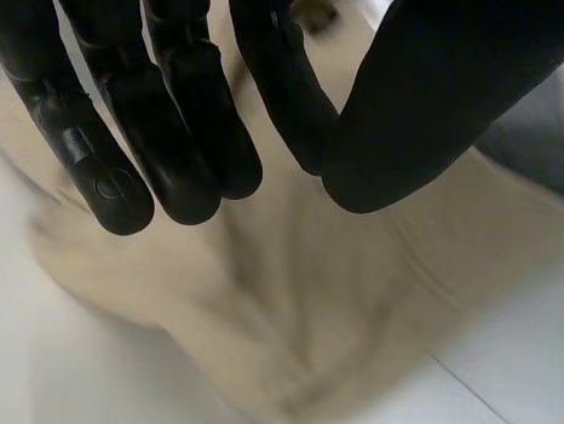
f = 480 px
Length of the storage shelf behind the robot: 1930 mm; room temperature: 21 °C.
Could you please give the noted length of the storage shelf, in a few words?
1930 mm
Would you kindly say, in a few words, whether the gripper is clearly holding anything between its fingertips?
Nothing, as far as can be seen
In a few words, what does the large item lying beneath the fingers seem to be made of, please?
Soft fabric
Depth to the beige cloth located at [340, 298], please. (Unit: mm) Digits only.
198
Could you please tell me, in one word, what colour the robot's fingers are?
Black
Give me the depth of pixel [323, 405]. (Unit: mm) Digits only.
189
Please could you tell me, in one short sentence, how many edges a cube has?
A cube has twelve edges.
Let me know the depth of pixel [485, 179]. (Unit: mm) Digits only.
166
